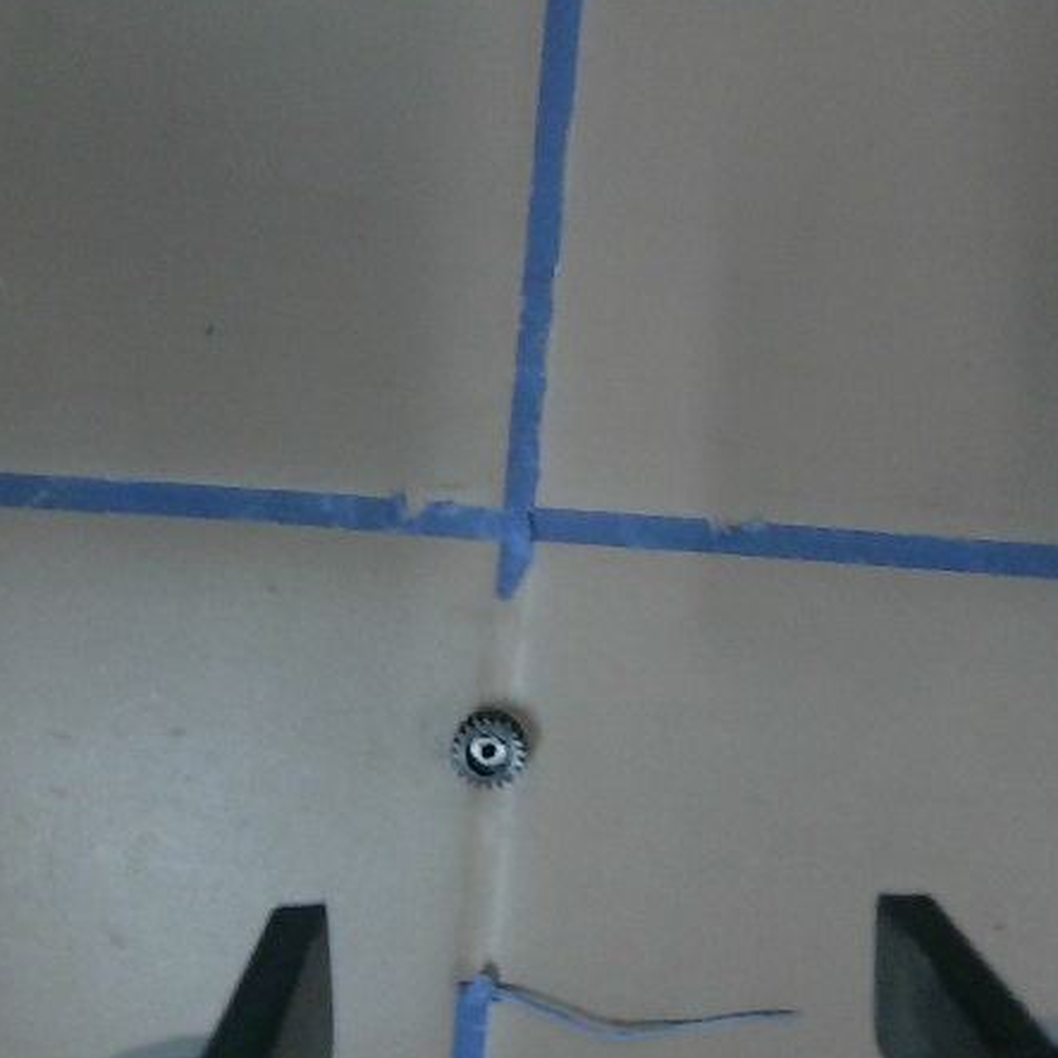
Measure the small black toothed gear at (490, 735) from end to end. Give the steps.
True span ≈ 2.4 cm
Edge pixels: (490, 708), (490, 786)
Apparent span = 786 - 708 = 78 px
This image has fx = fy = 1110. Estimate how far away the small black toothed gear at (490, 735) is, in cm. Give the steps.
Depth = focal length × true span / apparent span = 1110 × 2.4 / 78 = 34.2 cm
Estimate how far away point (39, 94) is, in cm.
31.5
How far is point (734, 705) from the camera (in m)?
0.33
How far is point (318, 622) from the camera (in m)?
0.33
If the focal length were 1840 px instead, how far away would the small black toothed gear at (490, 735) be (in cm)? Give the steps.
Depth = focal length × true span / apparent span = 1840 × 2.4 / 78 = 56.6 cm
